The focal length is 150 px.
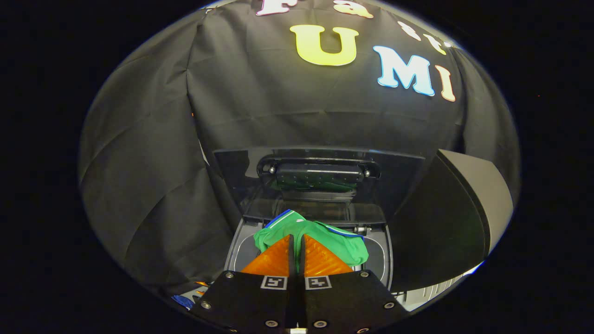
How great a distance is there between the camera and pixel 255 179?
0.885ft

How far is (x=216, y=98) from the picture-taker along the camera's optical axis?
489 millimetres

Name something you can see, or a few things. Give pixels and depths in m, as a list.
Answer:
- grey top-loading washing machine (380, 259): 0.270 m

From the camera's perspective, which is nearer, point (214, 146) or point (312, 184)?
point (312, 184)

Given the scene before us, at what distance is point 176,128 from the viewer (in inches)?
16.96

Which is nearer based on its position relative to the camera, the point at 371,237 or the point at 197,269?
the point at 371,237

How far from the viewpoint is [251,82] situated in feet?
1.66

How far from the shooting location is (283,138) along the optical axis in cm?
70.0

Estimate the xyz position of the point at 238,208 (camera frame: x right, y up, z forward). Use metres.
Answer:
(-0.149, -0.095, 0.333)

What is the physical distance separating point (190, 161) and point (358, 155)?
0.65m

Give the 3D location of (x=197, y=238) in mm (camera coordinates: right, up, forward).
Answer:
(-548, -395, 598)

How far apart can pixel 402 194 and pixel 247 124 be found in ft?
2.10

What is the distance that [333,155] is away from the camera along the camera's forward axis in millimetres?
227

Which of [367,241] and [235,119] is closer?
[367,241]

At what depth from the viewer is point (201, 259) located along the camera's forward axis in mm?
610

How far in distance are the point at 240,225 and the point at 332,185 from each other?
0.26 m

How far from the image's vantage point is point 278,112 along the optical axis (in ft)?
2.03

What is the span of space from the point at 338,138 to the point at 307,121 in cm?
18.6
